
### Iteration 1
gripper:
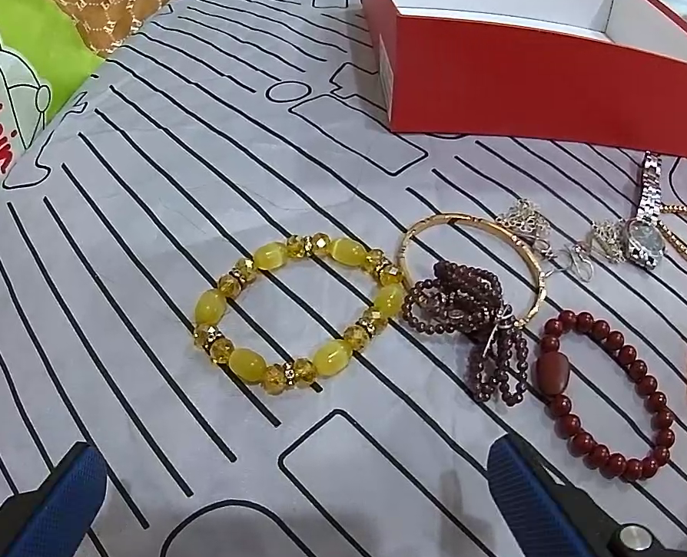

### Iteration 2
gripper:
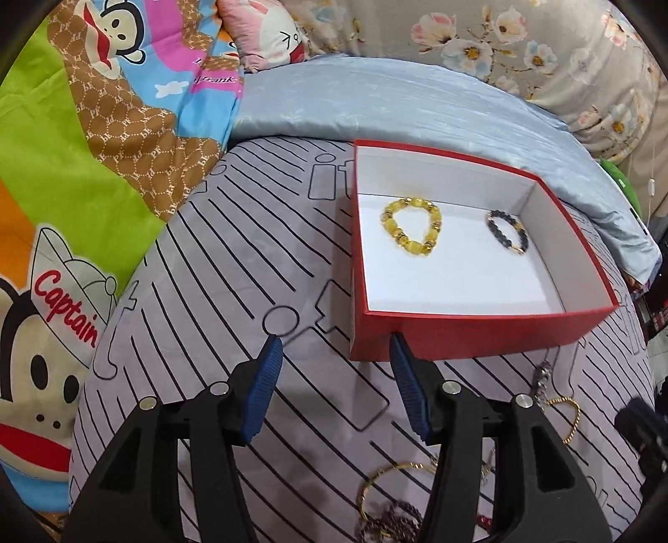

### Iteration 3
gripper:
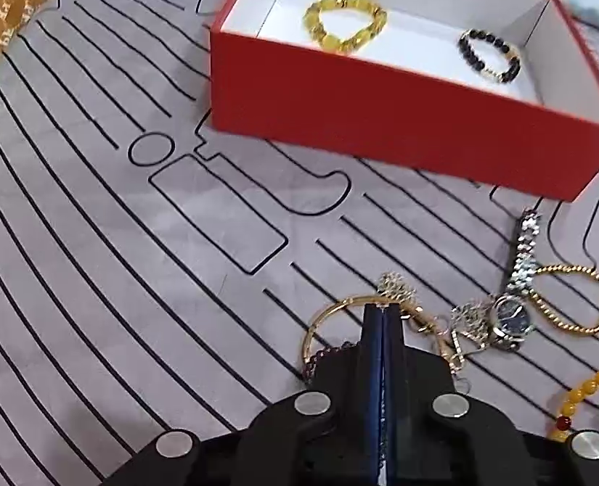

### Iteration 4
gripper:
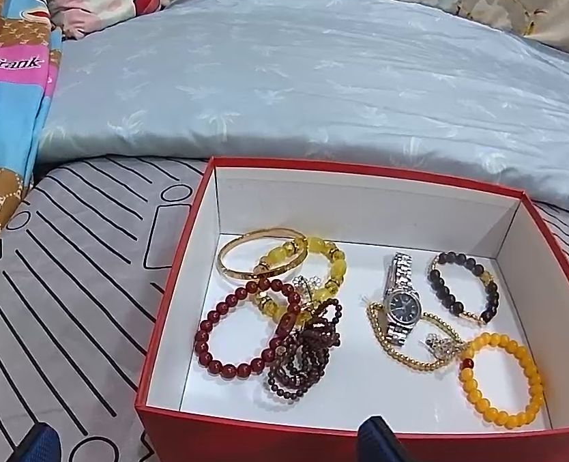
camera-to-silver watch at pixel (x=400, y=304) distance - 9.8 inches
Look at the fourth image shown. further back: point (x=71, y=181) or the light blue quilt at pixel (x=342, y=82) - The light blue quilt at pixel (x=342, y=82)
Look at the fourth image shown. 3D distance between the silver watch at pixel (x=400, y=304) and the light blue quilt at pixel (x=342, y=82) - 13.1 inches
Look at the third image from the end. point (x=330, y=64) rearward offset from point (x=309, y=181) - 16.0 inches
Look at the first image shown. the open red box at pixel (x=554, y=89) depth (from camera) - 8.4 inches
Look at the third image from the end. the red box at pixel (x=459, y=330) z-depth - 5.0 inches
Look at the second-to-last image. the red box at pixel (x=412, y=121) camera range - 8.3 inches
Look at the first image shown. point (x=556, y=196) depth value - 8.4 inches
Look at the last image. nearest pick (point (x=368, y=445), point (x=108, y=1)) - Point (x=368, y=445)
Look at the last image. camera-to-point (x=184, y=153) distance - 15.0 inches
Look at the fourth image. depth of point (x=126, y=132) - 14.6 inches
